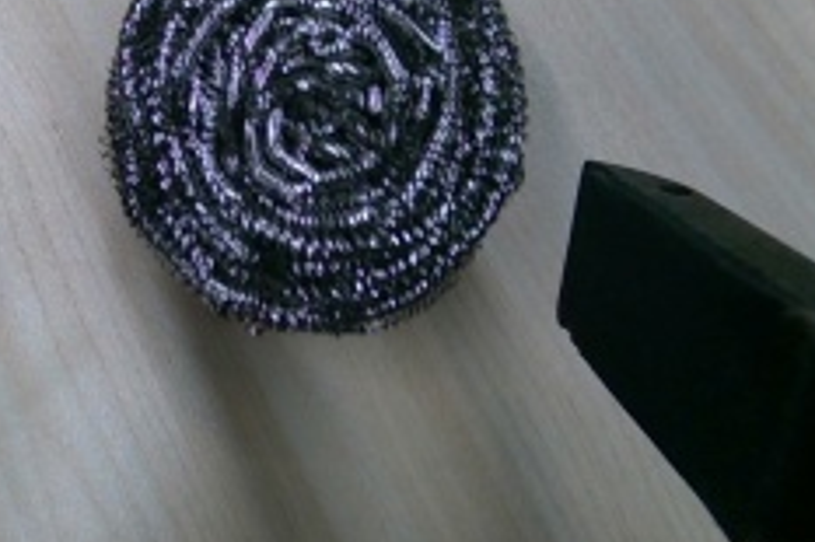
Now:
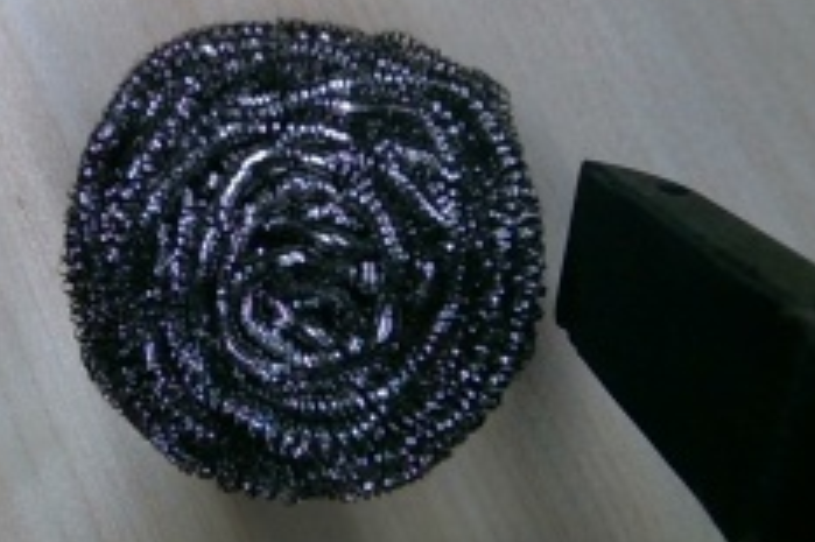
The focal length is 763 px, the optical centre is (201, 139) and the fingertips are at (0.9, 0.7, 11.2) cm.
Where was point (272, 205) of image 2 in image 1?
[290, 45]
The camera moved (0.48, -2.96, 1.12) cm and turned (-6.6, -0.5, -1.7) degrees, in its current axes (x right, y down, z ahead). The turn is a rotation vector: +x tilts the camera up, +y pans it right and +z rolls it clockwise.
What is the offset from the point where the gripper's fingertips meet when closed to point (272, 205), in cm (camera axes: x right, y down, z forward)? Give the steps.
In image 1: (290, 45)
Lens distortion: small
With the camera's turn undone = (290, 45) rotated by (6.6, 0.5, 1.7) degrees = (303, -43)
Parallax in y = -43 - 205 = -248 px
Pixels from centre = -43 - 139 = -182 px
Depth = (focal length * move down - pixels from centre * move ahead) / parallax = (763 * (-2.96) - (-182) * 1.12) / (-248) = (-2258.48 - (-203.84)) / (-248) = -2054.64 / (-248) = 8.3 cm
Right of the camera = (x - centre x) * depth / focal length = (272 - 201) * 8.3 / 763 = 0.8 cm
Down from the camera = (y - centre y) * depth / focal length = (205 - 139) * 8.3 / 763 = 0.7 cm
Offset = (right, down, depth) - fingertips = (0.8, 0.7, 8.3) - (0.9, 0.7, 11.2) = (-0.1, 0.0, -2.9) cm
Between the fingers? maybe
